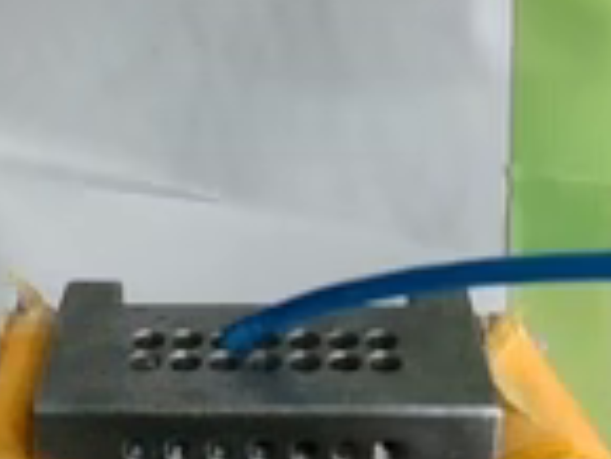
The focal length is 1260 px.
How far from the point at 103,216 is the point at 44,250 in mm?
34

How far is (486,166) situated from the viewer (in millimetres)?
276

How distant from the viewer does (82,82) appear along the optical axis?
1.096 ft

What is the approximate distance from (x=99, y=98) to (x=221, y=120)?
40 millimetres

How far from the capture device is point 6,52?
34.4 cm

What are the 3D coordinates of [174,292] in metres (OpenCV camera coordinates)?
(-0.037, 0.018, 0.359)

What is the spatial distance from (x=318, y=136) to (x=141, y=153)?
6.0 cm

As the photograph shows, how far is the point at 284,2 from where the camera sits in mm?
281

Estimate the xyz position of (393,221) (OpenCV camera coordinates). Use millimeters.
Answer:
(21, -2, 300)

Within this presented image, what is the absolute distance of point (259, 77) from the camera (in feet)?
0.978

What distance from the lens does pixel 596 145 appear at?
0.853ft

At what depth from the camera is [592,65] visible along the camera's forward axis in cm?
25.0

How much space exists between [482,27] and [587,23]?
22mm

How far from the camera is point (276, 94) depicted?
0.978 feet

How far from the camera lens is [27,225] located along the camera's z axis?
0.382 meters

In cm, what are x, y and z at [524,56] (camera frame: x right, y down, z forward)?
(4.4, -3.5, 25.5)
